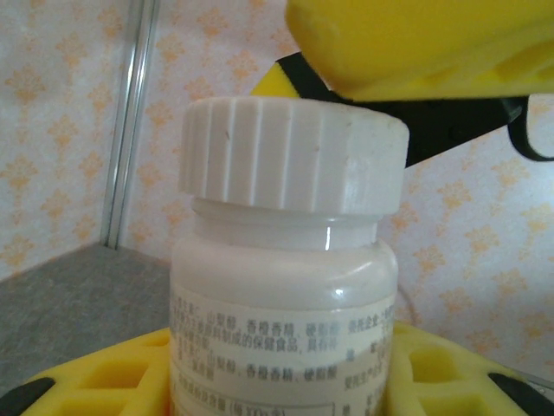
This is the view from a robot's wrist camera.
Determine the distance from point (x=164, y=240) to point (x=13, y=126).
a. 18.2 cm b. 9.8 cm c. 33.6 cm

c. 33.6 cm

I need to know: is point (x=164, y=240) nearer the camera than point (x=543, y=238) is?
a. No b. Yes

a. No

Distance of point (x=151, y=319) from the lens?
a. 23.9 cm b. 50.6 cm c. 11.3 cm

b. 50.6 cm

